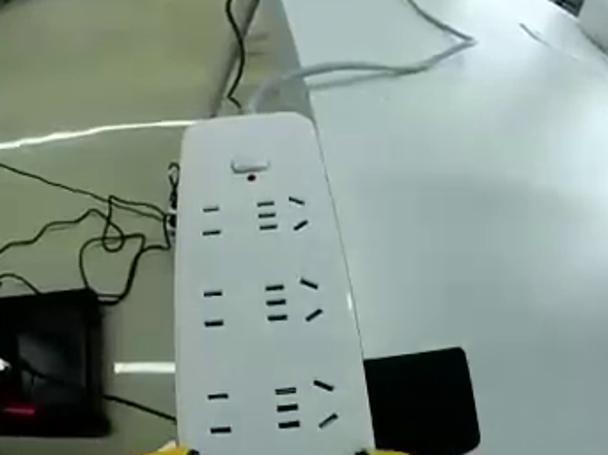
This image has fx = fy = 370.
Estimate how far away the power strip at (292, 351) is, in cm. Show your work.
True size ~ 7.1 cm
Edge pixels: (176, 363), (359, 345)
Size in the image = sqrt((359 - 176)**2 + (363 - 345)**2) = 184 px
Distance = focal length * true size / size in the image = 370 * 7.1 / 184 = 14.3 cm
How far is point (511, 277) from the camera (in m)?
0.187
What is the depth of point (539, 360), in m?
0.166
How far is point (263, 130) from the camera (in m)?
0.188
